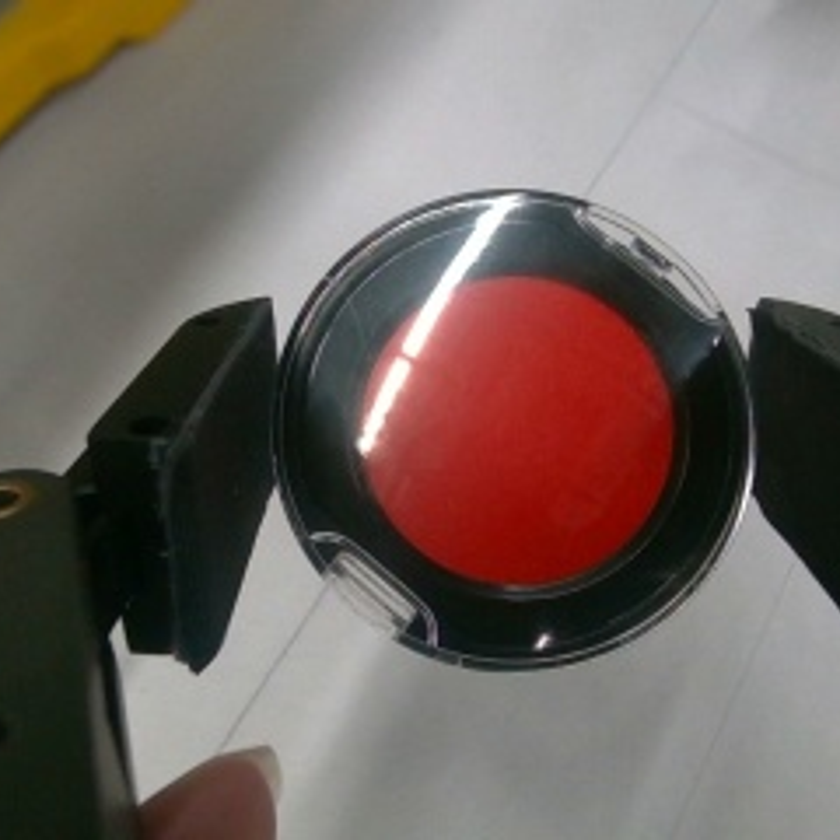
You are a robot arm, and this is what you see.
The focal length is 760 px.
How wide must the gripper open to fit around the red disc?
Approximately 37 millimetres
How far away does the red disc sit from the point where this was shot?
Approximately 90 millimetres
